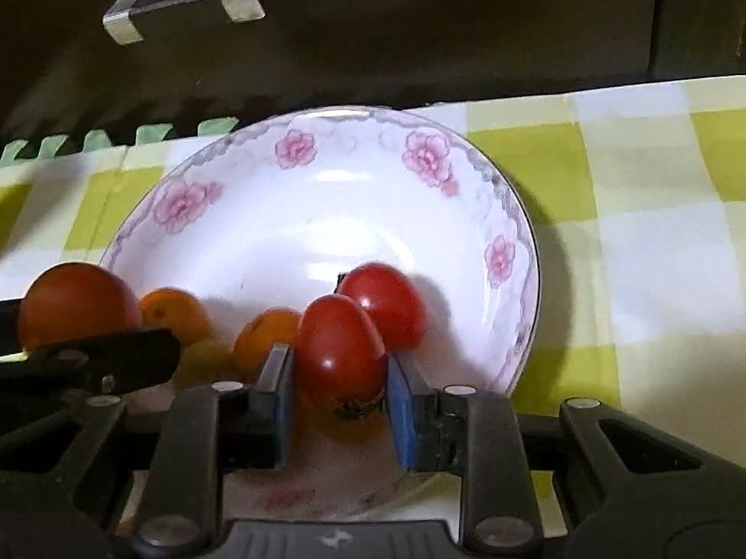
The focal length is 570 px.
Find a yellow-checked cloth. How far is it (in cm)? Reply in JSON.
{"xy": [728, 294], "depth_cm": 18.1}
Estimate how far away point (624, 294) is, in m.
0.197
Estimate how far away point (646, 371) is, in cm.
17.8
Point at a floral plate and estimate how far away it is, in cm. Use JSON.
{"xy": [281, 204], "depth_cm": 26.2}
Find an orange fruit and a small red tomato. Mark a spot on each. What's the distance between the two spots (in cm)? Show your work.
Orange fruit: at (175, 311), depth ~ 21.5 cm
Small red tomato: at (392, 300), depth ~ 19.1 cm
Offset across the image ~ 8.2 cm
Depth offset = 21.5 - 19.1 = 2.4 cm
Total distance = sqrt(offset across the image**2 + depth offset**2) = sqrt(8.2**2 + 2.4**2) = 8.5 cm
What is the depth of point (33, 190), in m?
0.341
